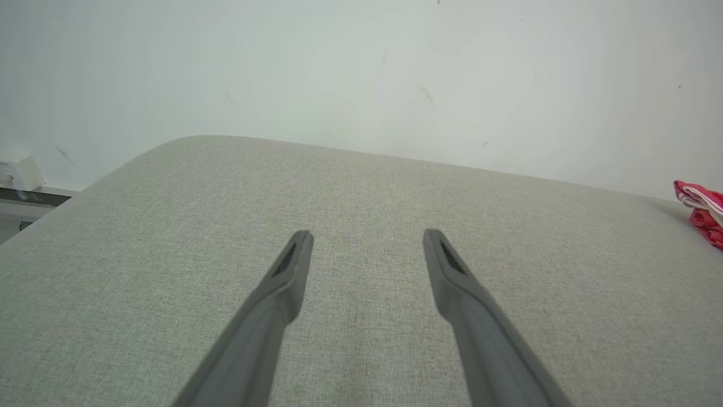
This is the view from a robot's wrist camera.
The distance of the surface at (282, 224) from the surface at (132, 386) is about 5.9 in.
The photo places the surface at (113, 159) at a depth of 27.2 in.
The scene depth at the surface at (602, 161) is 25.7 in.
As for the surface at (131, 260) and the surface at (487, 343), the farther away is the surface at (131, 260).
In the real scene, the surface at (113, 159) and the surface at (285, 73) are separated by 20.5 in, point to point.
The photo places the surface at (285, 73) at a depth of 22.5 in.
In camera coordinates, the surface at (132, 386) has a depth of 5.7 in.
